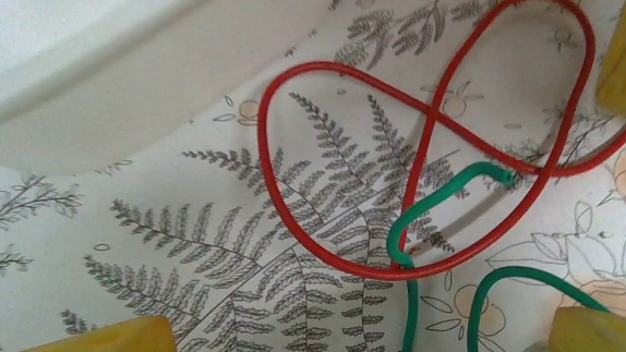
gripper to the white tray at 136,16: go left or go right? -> Left!
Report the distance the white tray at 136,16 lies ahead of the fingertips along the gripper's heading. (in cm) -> That'd be 2.4 cm.
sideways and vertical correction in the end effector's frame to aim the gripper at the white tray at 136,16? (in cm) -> Move 4.7 cm to the left and 6.4 cm up.
